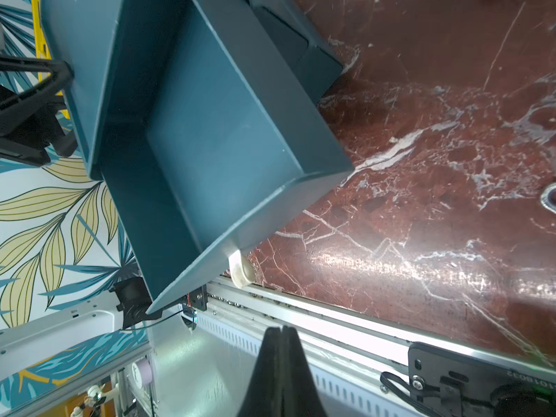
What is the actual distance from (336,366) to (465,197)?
0.875ft

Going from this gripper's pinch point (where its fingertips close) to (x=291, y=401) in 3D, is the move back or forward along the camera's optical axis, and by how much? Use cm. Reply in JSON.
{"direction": "back", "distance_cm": 3.4}

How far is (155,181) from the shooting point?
25.8cm

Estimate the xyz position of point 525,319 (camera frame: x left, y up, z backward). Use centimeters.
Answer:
(-21.8, -9.1, -20.6)

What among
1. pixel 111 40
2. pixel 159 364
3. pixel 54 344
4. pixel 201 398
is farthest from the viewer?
pixel 159 364

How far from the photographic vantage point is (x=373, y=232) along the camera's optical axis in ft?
0.92

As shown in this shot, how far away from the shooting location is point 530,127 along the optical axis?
18.8 centimetres

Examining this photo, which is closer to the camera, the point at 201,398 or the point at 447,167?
the point at 447,167

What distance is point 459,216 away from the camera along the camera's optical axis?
0.740 feet

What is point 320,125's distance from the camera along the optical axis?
0.13 m

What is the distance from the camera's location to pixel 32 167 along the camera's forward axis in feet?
2.02

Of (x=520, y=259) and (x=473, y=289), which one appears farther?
(x=473, y=289)

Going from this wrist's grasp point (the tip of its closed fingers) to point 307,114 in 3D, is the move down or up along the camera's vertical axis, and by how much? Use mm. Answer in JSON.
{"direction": "up", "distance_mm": 97}

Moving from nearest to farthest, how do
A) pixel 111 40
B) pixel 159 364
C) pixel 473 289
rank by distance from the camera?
pixel 111 40, pixel 473 289, pixel 159 364

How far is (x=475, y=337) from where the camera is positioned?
0.23m

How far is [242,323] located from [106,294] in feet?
0.91

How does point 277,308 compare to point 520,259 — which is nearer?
point 520,259

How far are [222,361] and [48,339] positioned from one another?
1.031 ft

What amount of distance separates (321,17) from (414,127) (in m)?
0.17

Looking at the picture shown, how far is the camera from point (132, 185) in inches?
9.49

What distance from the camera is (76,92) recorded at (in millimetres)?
222

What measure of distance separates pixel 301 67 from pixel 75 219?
0.78 metres

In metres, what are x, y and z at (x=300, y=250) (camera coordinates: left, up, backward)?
(-0.033, -0.059, -0.355)

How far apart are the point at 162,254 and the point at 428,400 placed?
12.18 inches

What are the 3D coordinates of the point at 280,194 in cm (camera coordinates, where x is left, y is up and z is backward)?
(-0.1, 0.6, -9.6)

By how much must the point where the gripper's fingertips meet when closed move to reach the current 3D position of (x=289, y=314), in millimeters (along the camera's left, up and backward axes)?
(-19, -111, -286)

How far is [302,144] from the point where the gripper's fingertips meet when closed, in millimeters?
79
